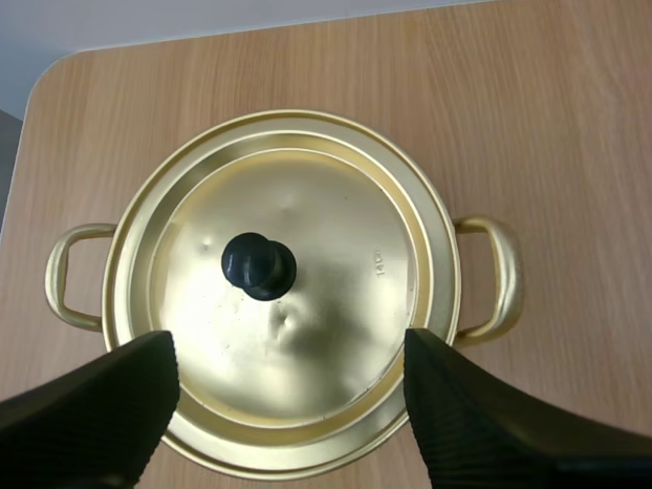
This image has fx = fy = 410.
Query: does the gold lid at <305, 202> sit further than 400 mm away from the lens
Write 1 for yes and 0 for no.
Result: 0
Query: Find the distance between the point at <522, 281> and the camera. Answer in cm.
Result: 15.1 cm from the camera.
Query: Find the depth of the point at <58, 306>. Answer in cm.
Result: Looks like 18.9 cm.
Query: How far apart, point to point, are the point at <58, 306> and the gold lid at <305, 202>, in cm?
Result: Estimated: 12.4 cm.
